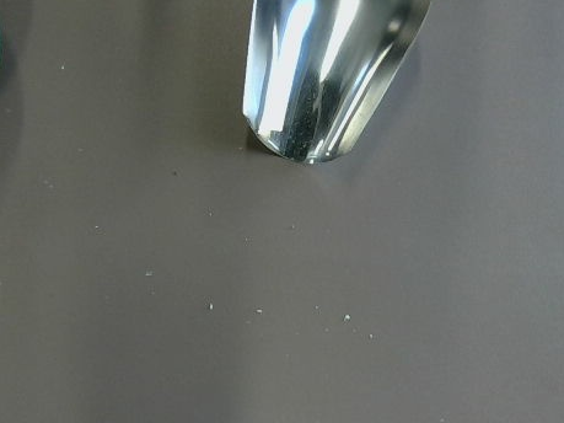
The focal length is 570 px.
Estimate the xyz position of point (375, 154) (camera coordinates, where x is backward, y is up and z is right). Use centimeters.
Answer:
(-34.1, 3.4, 5.6)

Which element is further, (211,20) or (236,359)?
(211,20)

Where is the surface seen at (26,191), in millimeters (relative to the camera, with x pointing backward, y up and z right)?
(-349, 12, -155)

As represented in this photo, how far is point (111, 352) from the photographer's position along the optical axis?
33.6 cm

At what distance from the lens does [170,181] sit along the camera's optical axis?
345mm

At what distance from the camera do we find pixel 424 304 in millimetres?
331

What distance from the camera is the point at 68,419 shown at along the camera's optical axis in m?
0.333

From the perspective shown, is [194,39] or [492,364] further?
[194,39]

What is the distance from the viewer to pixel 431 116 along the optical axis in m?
0.342

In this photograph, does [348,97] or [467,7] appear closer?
[348,97]

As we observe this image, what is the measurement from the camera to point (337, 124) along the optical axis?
327mm

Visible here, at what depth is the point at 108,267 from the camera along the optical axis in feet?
1.120

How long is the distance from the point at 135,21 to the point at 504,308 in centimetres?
28.2

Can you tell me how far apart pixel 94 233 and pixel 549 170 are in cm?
27.5

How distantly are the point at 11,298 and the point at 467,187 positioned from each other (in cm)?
28.0

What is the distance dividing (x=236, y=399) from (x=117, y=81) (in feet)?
0.671

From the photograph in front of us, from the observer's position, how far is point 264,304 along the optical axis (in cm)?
33.5

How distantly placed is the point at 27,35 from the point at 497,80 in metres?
0.290

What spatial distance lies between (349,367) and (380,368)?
1.8 cm

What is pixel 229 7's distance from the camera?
35.5 cm

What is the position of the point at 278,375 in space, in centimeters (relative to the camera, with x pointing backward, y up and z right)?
(-33.1, -9.6, -0.2)
